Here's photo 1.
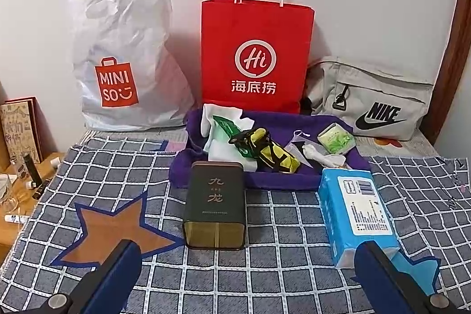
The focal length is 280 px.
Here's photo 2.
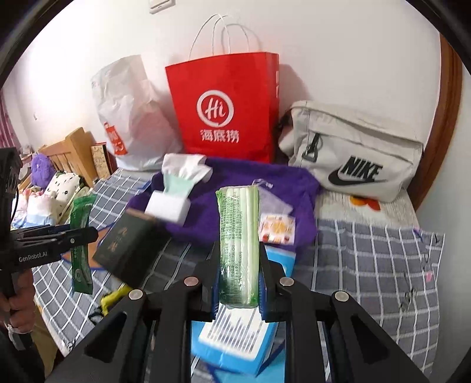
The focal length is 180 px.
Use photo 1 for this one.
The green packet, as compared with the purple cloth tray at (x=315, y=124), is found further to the left in the image.
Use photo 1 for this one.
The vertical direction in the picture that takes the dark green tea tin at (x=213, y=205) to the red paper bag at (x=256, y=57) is up.
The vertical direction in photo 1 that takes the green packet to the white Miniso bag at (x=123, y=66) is up.
